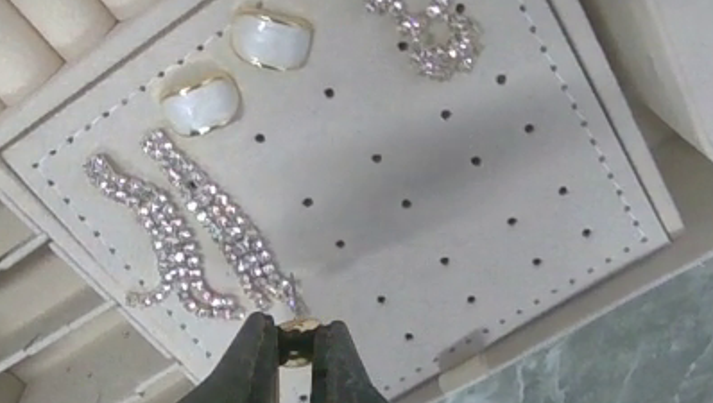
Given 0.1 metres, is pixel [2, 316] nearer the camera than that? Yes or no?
no
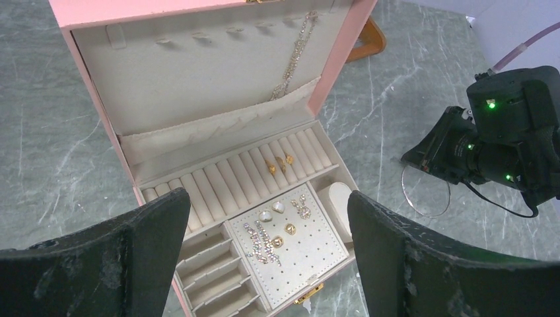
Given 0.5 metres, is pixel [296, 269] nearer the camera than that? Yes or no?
yes
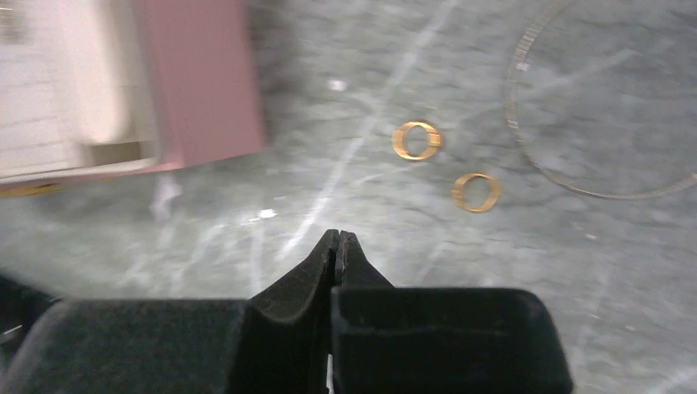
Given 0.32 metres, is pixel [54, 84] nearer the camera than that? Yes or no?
yes
